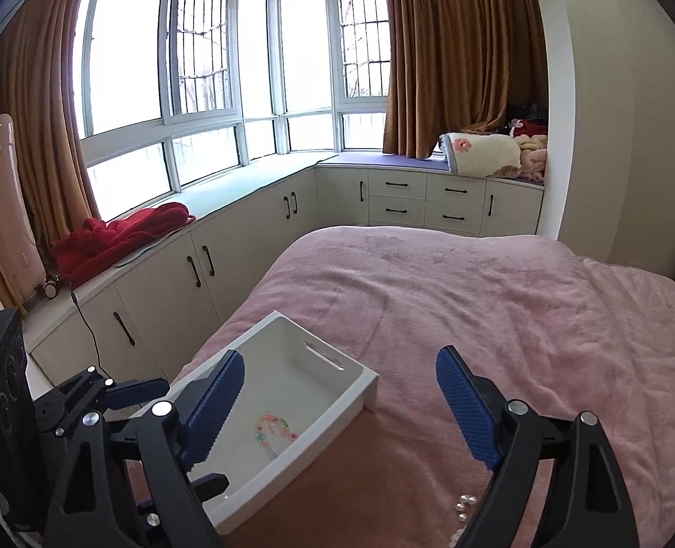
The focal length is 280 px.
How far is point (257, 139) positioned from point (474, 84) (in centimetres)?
176.8

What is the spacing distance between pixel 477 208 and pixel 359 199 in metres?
0.728

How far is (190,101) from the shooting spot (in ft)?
4.448

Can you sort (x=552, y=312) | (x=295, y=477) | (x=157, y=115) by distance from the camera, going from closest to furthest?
(x=295, y=477)
(x=552, y=312)
(x=157, y=115)

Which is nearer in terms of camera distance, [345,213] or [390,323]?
[390,323]

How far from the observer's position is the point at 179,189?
1.415 metres

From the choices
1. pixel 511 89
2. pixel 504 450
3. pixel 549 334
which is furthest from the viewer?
pixel 511 89

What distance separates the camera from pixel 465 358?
41.3 cm

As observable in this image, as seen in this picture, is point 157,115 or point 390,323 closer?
point 390,323

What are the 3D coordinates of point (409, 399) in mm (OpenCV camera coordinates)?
(105, 184, 370)

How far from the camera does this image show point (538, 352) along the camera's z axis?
38.2 cm

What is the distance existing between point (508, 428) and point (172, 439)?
0.349ft

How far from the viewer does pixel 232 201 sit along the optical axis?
1.068m

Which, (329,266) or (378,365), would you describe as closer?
(378,365)

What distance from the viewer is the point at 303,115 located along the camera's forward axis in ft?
7.054

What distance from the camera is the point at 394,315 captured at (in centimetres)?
51.5

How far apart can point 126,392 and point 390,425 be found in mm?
324

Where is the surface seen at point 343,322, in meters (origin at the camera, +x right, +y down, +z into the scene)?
(0.012, 0.091, 0.516)

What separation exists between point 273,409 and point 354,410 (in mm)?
127

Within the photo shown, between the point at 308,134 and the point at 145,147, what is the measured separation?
4.817ft

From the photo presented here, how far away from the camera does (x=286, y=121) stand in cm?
221.5

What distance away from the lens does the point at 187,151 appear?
1464 mm

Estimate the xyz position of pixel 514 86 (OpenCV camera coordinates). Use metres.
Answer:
(1.229, -1.316, 1.316)
